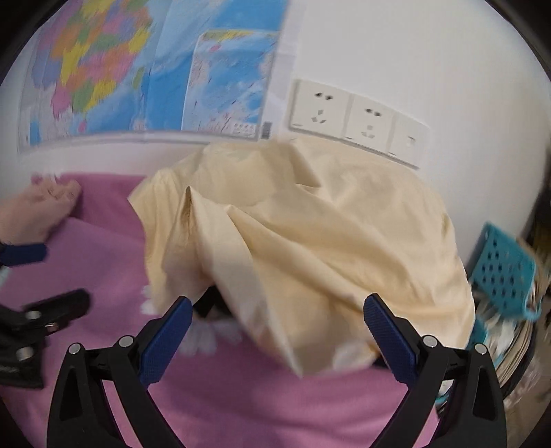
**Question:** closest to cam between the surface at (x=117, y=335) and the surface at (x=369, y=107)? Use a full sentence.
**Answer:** Of the surface at (x=117, y=335) and the surface at (x=369, y=107), the one in front from the camera's view is the surface at (x=117, y=335).

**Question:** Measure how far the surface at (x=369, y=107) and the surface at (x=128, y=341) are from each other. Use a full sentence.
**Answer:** Measured point to point, the surface at (x=369, y=107) and the surface at (x=128, y=341) are 0.436 m apart.

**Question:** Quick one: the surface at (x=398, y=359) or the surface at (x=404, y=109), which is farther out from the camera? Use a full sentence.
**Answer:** Of the surface at (x=404, y=109) and the surface at (x=398, y=359), the more distant from the viewpoint is the surface at (x=404, y=109).

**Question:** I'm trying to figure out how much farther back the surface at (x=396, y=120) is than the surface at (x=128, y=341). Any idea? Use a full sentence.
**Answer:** The extra depth of the surface at (x=396, y=120) over the surface at (x=128, y=341) is 0.254 m.

